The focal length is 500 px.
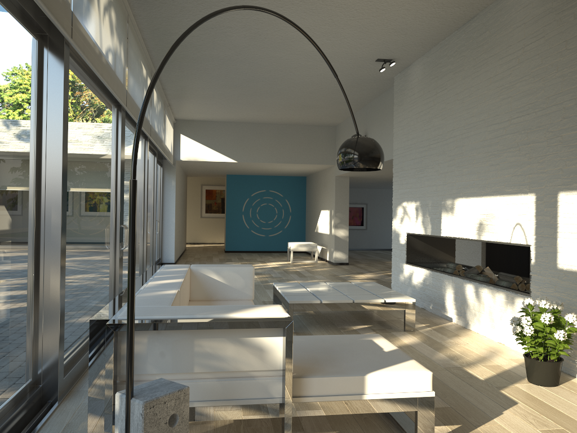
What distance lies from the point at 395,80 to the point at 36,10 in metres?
5.21

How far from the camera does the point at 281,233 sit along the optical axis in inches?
561

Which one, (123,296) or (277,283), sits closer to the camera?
(123,296)

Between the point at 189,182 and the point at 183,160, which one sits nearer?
the point at 183,160

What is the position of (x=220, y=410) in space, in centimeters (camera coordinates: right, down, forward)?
(-30, 88, 218)

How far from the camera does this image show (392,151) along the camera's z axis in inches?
295

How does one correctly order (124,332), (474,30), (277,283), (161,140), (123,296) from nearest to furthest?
(124,332)
(123,296)
(474,30)
(277,283)
(161,140)

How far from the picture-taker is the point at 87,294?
12.0ft

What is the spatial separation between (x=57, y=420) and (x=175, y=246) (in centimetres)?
817

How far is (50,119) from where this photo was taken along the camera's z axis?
2.85m

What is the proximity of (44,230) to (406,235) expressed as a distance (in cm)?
470

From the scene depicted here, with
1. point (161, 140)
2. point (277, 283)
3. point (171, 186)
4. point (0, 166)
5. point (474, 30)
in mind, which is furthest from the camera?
point (171, 186)

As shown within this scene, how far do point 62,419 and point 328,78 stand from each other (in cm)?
570

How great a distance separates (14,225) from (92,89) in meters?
1.55

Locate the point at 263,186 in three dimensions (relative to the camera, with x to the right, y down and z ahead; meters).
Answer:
(-0.71, -0.66, 14.19)

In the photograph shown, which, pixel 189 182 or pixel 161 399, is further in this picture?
pixel 189 182

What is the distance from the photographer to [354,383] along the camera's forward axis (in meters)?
2.28

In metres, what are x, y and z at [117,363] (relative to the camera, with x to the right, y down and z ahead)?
(-0.73, 0.65, 2.12)

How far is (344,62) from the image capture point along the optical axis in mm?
6380

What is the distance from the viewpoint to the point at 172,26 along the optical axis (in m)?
5.23

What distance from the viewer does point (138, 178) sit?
612cm

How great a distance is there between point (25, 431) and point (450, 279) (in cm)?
413

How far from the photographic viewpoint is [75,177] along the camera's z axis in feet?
10.8
